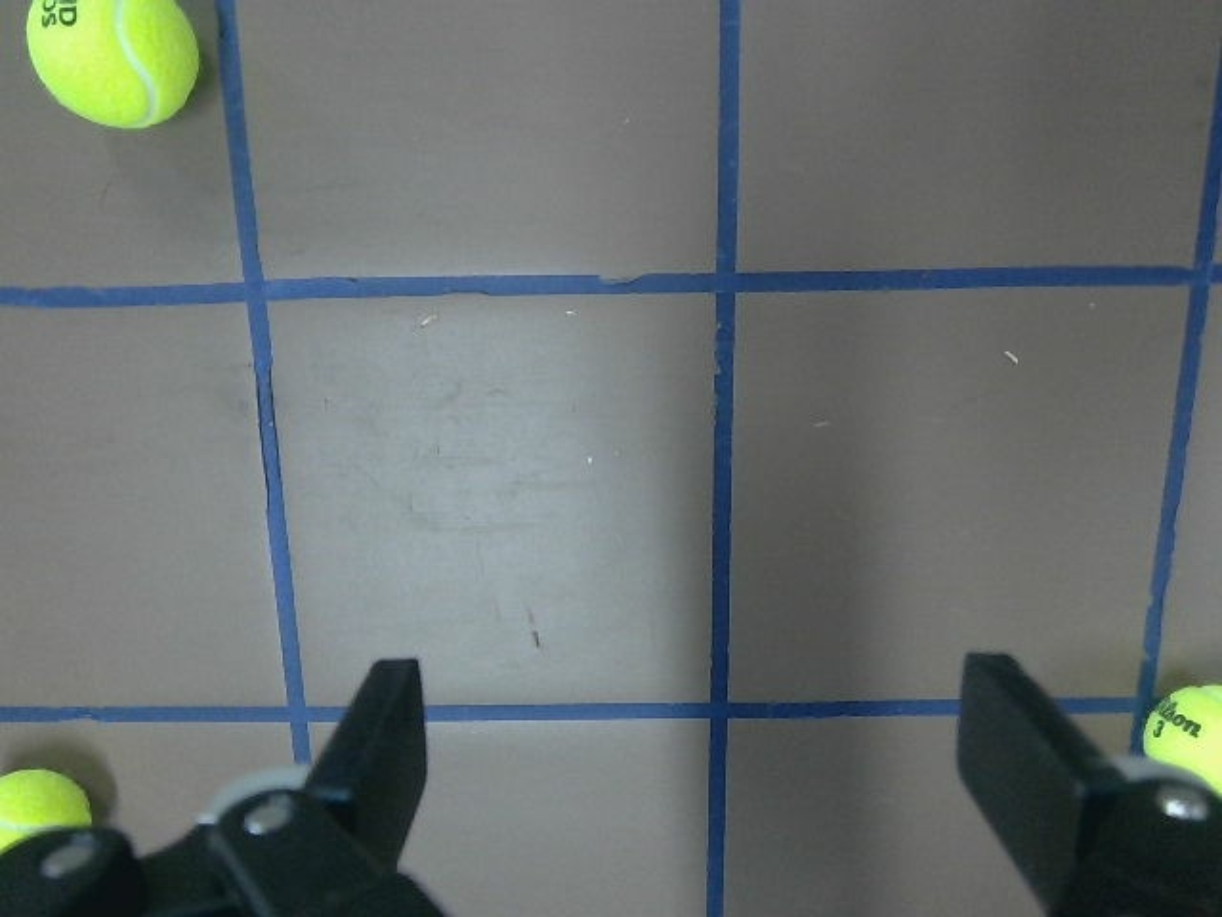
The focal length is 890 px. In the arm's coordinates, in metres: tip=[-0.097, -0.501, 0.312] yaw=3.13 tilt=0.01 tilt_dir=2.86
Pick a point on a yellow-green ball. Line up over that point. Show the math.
Yellow-green ball: at (117, 62)
Where the gripper would land: (656, 404)
Offset right in the image ≈ -0.229 m
Offset up in the image ≈ 0.159 m
Image right, in the arm's axes = (cos(yaw), sin(yaw)) = (cos(3.13), sin(3.13)) = (-1.000, 0.012)
Image up, in the arm's axes = (-sin(yaw), cos(yaw)) = (-0.012, -1.000)
Move = offset right × image right + offset up × image up = -0.229 × (-1.000, 0.012) + 0.159 × (-0.012, -1.000) = (0.227, -0.162) m
New position = tip + move = (-0.097, -0.501) + (0.227, -0.162) = (0.130, -0.663) m
Length of the move = √(0.227² + (-0.162)²) = 0.279 m
Lined up before moving (within 0.02 m)? 0.279 ≥ 0.02, so no
